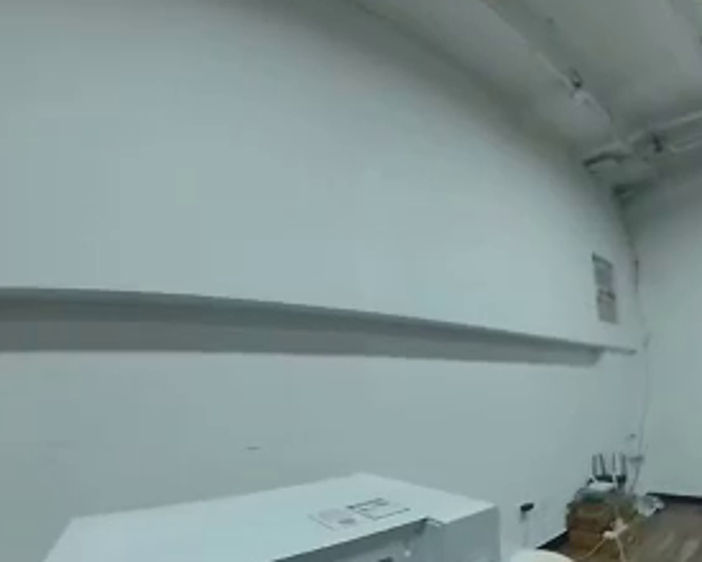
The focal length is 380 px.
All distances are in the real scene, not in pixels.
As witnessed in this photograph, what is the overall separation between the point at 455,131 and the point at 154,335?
69.63 inches

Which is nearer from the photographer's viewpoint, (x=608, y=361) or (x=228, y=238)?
(x=228, y=238)

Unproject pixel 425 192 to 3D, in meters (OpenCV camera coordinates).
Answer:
(0.339, -0.433, 1.906)

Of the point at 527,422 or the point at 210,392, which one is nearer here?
the point at 210,392

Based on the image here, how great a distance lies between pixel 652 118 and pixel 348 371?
3.17 metres

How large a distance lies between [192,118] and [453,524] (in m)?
1.55

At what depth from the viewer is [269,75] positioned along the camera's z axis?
1645mm

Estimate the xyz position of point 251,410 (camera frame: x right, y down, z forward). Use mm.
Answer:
(-379, 450, 1404)

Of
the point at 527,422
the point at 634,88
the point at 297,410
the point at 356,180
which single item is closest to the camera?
the point at 297,410

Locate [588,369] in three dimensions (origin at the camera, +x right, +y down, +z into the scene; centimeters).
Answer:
(175.7, 59.4, 247.3)

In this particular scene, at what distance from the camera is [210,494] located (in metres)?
1.24

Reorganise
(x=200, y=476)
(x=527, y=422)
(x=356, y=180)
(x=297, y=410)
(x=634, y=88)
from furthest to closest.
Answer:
(x=634, y=88)
(x=527, y=422)
(x=356, y=180)
(x=297, y=410)
(x=200, y=476)

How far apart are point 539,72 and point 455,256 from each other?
147.4 cm

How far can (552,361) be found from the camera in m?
2.28

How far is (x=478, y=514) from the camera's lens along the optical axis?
1.080 feet

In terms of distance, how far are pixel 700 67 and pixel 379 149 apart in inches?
91.69

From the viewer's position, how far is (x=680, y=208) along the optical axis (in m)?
2.80

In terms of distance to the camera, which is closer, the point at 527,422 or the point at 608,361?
the point at 527,422

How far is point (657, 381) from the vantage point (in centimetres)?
262.2

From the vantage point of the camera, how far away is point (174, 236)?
1325 millimetres

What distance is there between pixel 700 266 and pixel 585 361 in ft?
4.91

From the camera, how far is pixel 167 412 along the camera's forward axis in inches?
50.39

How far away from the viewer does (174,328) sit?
4.522 ft
